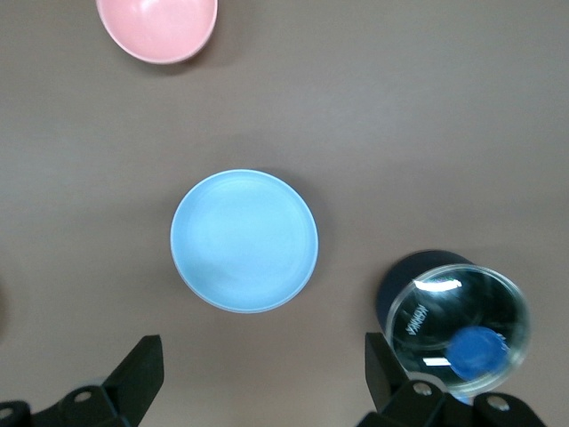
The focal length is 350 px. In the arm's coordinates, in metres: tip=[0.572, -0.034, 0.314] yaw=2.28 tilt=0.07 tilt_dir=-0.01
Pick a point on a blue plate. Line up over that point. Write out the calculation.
Blue plate: pixel (244, 235)
Spot straight below the gripper: (287, 219)
Gap right in the picture ≈ -0.061 m
Gap up in the picture ≈ -0.023 m
Picture right, in the arm's axes = (cos(yaw), sin(yaw)) = (cos(2.28), sin(2.28)) = (-0.651, 0.759)
Picture up, in the arm's axes = (-sin(yaw), cos(yaw)) = (-0.759, -0.651)
Move = gap right × picture right + gap up × picture up = -0.061 × (-0.651, 0.759) + (-0.023) × (-0.759, -0.651) = (0.057, -0.031) m
New position = tip + move = (0.572, -0.034) + (0.057, -0.031) = (0.629, -0.065) m
Distance to move = √(0.057² + (-0.031)²) = 0.065 m
Already lined up (within 0.02 m)? 0.065 ≥ 0.02, so no
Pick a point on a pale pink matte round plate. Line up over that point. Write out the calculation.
Pale pink matte round plate: pixel (161, 31)
Spot straight below the gripper: (287, 219)
Gap right in the picture ≈ -0.154 m
Gap up in the picture ≈ 0.239 m
Picture right, in the arm's axes = (cos(yaw), sin(yaw)) = (cos(2.28), sin(2.28)) = (-0.651, 0.759)
Picture up, in the arm's axes = (-sin(yaw), cos(yaw)) = (-0.759, -0.651)
Move = gap right × picture right + gap up × picture up = -0.154 × (-0.651, 0.759) + 0.239 × (-0.759, -0.651) = (-0.081, -0.272) m
New position = tip + move = (0.572, -0.034) + (-0.081, -0.272) = (0.491, -0.306) m
Distance to move = √((-0.081)² + (-0.272)²) = 0.284 m
Already lined up (within 0.02 m)? 0.284 ≥ 0.02, so no
